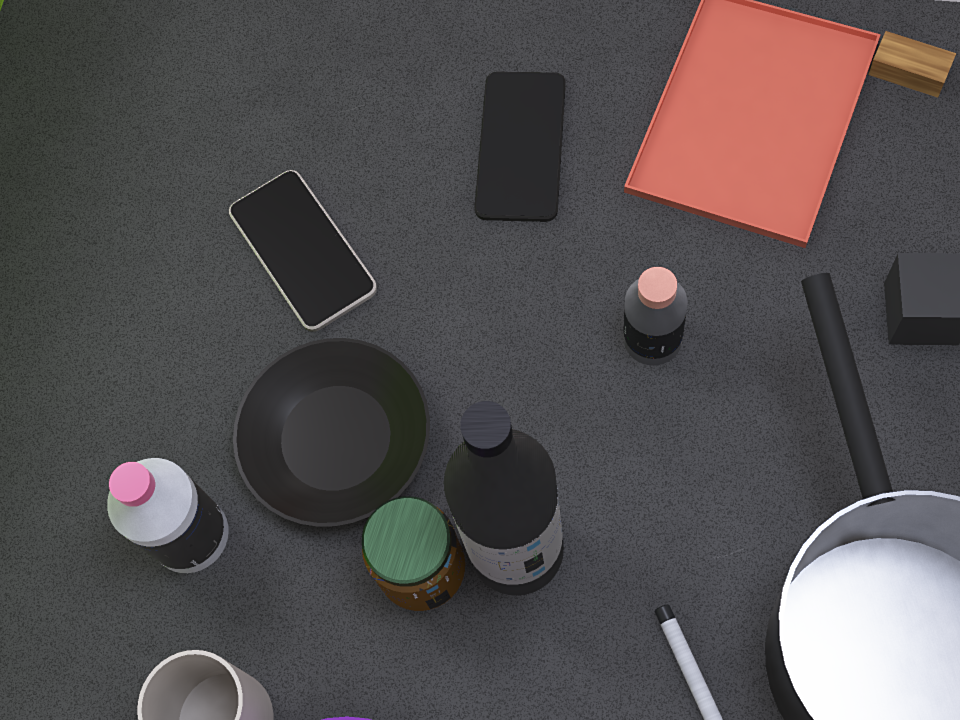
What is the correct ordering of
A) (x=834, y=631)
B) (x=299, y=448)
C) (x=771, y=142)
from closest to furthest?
(x=834, y=631)
(x=299, y=448)
(x=771, y=142)

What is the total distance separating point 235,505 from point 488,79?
0.454 meters

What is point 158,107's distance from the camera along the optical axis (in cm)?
124.4

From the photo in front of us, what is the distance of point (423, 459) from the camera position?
108.7 cm

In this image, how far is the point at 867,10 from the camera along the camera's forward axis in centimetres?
121.6

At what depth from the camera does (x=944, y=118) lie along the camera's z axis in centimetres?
116.6

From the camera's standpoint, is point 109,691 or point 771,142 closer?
point 109,691

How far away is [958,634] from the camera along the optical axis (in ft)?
3.257

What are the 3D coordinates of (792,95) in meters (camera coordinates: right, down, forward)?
(0.283, -0.240, 1.185)

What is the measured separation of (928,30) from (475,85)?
1.377 feet

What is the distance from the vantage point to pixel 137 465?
37.27 inches

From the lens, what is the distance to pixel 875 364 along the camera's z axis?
3.557ft

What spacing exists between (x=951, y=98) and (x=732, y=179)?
0.700ft

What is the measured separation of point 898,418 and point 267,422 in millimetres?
521

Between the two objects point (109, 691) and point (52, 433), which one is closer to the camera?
point (109, 691)

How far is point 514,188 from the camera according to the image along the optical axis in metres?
1.167

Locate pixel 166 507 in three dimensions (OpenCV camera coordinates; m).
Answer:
(-0.231, 0.109, 0.964)
